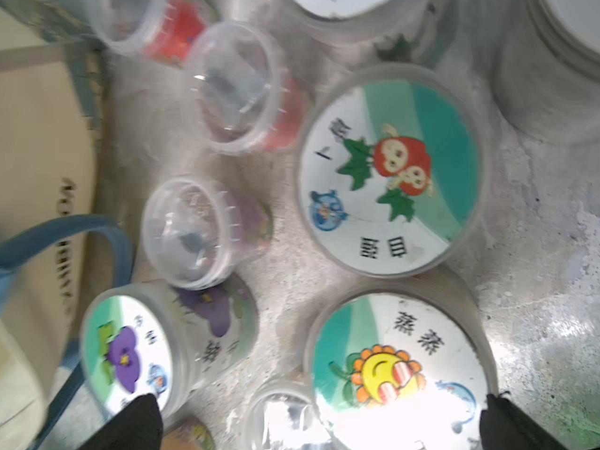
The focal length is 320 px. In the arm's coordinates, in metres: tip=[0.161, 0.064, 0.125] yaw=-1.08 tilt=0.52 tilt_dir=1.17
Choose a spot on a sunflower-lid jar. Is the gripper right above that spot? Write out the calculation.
Sunflower-lid jar: at (397, 388)
Going straight down, the gripper lands at: (360, 354)
Offset right in the image: about 0.017 m
Offset up in the image: about -0.011 m
Image right, in the arm's axes = (cos(yaw), sin(yaw)) = (cos(-1.08), sin(-1.08)) = (0.471, -0.882)
Image up, in the arm's axes = (-sin(yaw), cos(yaw)) = (0.882, 0.471)
Move = offset right * image right + offset up * image up = 0.017 * (0.471, -0.882) + (-0.011) * (0.882, 0.471) = (-0.002, -0.020) m
Goal = tip + move = (0.161, 0.064) + (-0.002, -0.020) = (0.159, 0.044) m
Length of the move = sqrt((-0.002)^2 + (-0.020)^2) = 0.02010 m
Lined up (within 0.02 m)? 0.02010 >= 0.02, so no
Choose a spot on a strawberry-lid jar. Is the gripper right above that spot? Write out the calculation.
Strawberry-lid jar: at (391, 173)
Going straight down, the gripper lands at: (360, 354)
Offset right in the image: about 0.011 m
Offset up in the image: about 0.072 m
Image right, in the arm's axes = (cos(yaw), sin(yaw)) = (cos(-1.08), sin(-1.08)) = (0.471, -0.882)
Image up, in the arm's axes = (-sin(yaw), cos(yaw)) = (0.882, 0.471)
Move = offset right * image right + offset up * image up = 0.011 * (0.471, -0.882) + 0.072 * (0.882, 0.471) = (0.069, 0.024) m
Goal = tip + move = (0.161, 0.064) + (0.069, 0.024) = (0.230, 0.088) m
Length of the move = sqrt(0.069^2 + 0.024^2) = 0.073 m
Lined up (within 0.02 m)? 0.073 >= 0.02, so no
